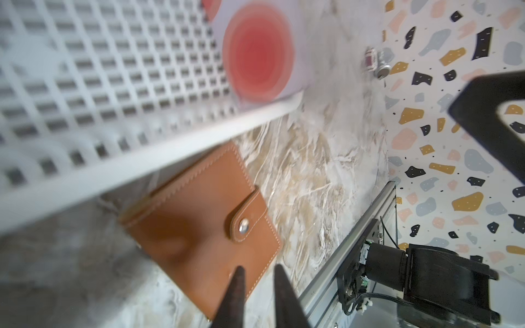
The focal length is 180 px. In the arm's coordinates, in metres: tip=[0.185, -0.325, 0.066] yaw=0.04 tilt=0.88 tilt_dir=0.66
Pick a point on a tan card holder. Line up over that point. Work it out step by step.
Tan card holder: at (201, 226)
Going straight down, the gripper lands at: (215, 254)
Error right in the image ≈ -0.010 m
Error up in the image ≈ 0.019 m
Image right, in the arm's axes = (cos(yaw), sin(yaw)) = (cos(0.04), sin(0.04)) = (0.999, 0.040)
Image up, in the arm's axes = (-sin(yaw), cos(yaw)) = (-0.040, 0.999)
Move = error right · image right + error up · image up = -0.010 · (0.999, 0.040) + 0.019 · (-0.040, 0.999) = (-0.011, 0.019) m
New position = tip + move = (0.185, -0.325) + (-0.011, 0.019) = (0.174, -0.306) m
Length of the move = √((-0.011)² + 0.019²) = 0.022 m
Lined up already (within 0.02 m)? 0.022 ≥ 0.02, so no
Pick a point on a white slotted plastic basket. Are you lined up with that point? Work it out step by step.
White slotted plastic basket: at (115, 97)
Going straight down, the gripper lands at: (215, 254)
Error right in the image ≈ -0.051 m
Error up in the image ≈ 0.087 m
Image right, in the arm's axes = (cos(yaw), sin(yaw)) = (cos(0.04), sin(0.04)) = (0.999, 0.040)
Image up, in the arm's axes = (-sin(yaw), cos(yaw)) = (-0.040, 0.999)
Move = error right · image right + error up · image up = -0.051 · (0.999, 0.040) + 0.087 · (-0.040, 0.999) = (-0.054, 0.085) m
New position = tip + move = (0.185, -0.325) + (-0.054, 0.085) = (0.131, -0.240) m
Length of the move = √((-0.054)² + 0.085²) = 0.101 m
Lined up (within 0.02 m)? 0.101 ≥ 0.02, so no
